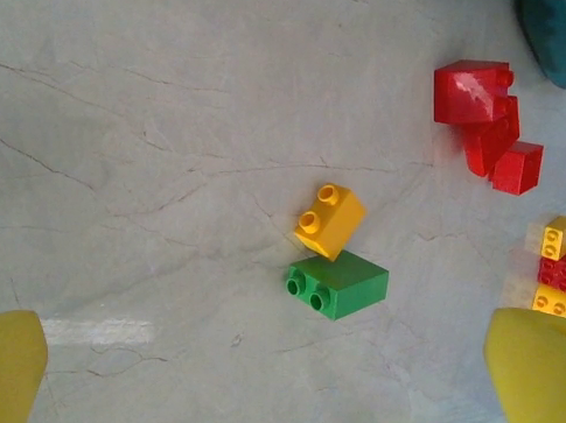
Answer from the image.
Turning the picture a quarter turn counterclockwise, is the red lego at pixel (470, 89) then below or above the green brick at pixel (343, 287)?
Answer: above
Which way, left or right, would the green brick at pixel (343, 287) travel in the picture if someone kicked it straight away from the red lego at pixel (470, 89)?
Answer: left
